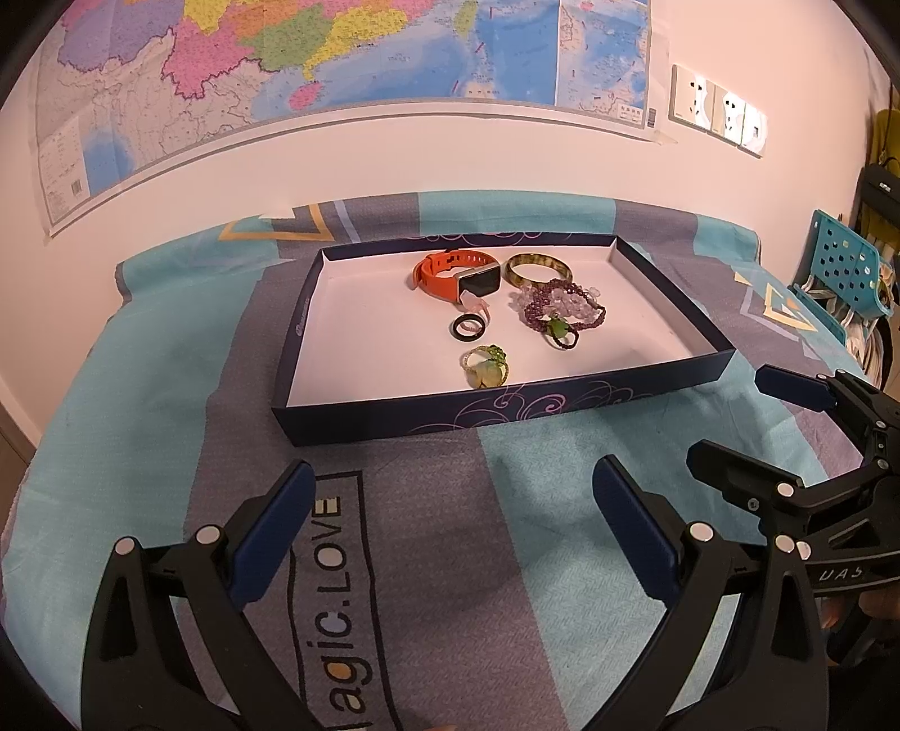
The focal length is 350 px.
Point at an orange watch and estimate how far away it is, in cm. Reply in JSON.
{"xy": [479, 278], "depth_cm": 25.9}
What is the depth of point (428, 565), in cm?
13.0
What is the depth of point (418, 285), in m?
0.283
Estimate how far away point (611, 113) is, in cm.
31.3
